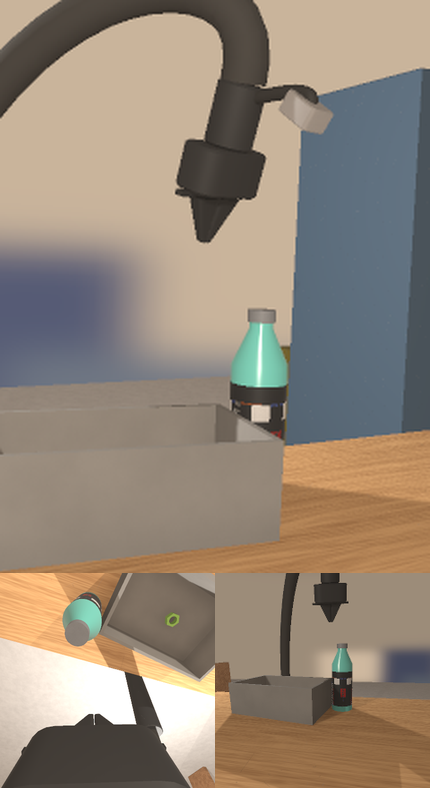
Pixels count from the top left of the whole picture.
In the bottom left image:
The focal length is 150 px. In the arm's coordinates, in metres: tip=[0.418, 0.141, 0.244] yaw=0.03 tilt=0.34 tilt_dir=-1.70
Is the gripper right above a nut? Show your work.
Nut: at (175, 620)
Spot straight below the gripper: (98, 637)
Offset right in the picture ≈ 0.175 m
Offset up in the picture ≈ 0.044 m
Picture right, in the arm's axes = (cos(yaw), sin(yaw)) = (cos(0.03), sin(0.03)) = (1.000, 0.030)
Picture up, in the arm's axes = (-sin(yaw), cos(yaw)) = (-0.030, 1.000)
Move = offset right · picture right + offset up · picture up = 0.175 · (1.000, 0.030) + 0.044 · (-0.030, 1.000) = (0.174, 0.049) m
Goal = tip + move = (0.418, 0.141) + (0.174, 0.049) = (0.592, 0.190) m
Length of the move = √(0.174² + 0.049²) = 0.181 m
Lined up (within 0.02 m)? 0.181 ≥ 0.02, so no
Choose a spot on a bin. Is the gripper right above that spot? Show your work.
Bin: at (186, 597)
Spot straight below the gripper: (98, 637)
Offset right in the picture ≈ 0.188 m
Offset up in the picture ≈ 0.090 m
Picture right, in the arm's axes = (cos(yaw), sin(yaw)) = (cos(0.03), sin(0.03)) = (1.000, 0.030)
Picture up, in the arm's axes = (-sin(yaw), cos(yaw)) = (-0.030, 1.000)
Move = offset right · picture right + offset up · picture up = 0.188 · (1.000, 0.030) + 0.090 · (-0.030, 1.000) = (0.185, 0.096) m
Goal = tip + move = (0.418, 0.141) + (0.185, 0.096) = (0.603, 0.237) m
Length of the move = √(0.185² + 0.096²) = 0.208 m
Lined up (within 0.02 m)? 0.208 ≥ 0.02, so no
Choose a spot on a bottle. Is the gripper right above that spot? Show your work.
Bottle: at (85, 614)
Spot straight below the gripper: (98, 637)
Offset right in the picture ≈ -0.014 m
Offset up in the picture ≈ 0.086 m
Picture right, in the arm's axes = (cos(yaw), sin(yaw)) = (cos(0.03), sin(0.03)) = (1.000, 0.030)
Picture up, in the arm's axes = (-sin(yaw), cos(yaw)) = (-0.030, 1.000)
Move = offset right · picture right + offset up · picture up = -0.014 · (1.000, 0.030) + 0.086 · (-0.030, 1.000) = (-0.017, 0.086) m
Goal = tip + move = (0.418, 0.141) + (-0.017, 0.086) = (0.401, 0.227) m
Length of the move = √((-0.017)² + 0.086²) = 0.088 m
Lined up (within 0.02 m)? 0.088 ≥ 0.02, so no
